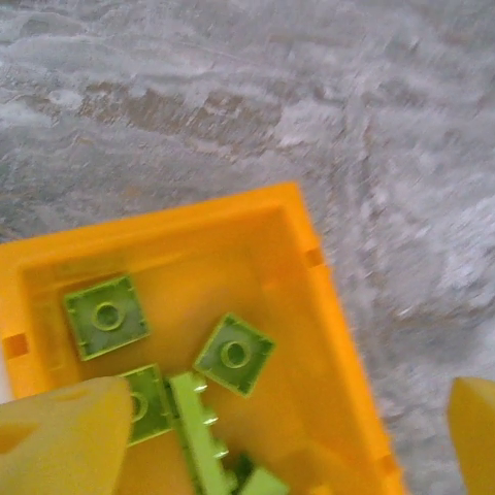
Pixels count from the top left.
For alignment with the green brick at (105, 314), would you move the gripper left or right? Answer: left
How far does the green brick at (105, 314) lie from the point of view of this shot? Use metres. Round it. Answer: 0.19
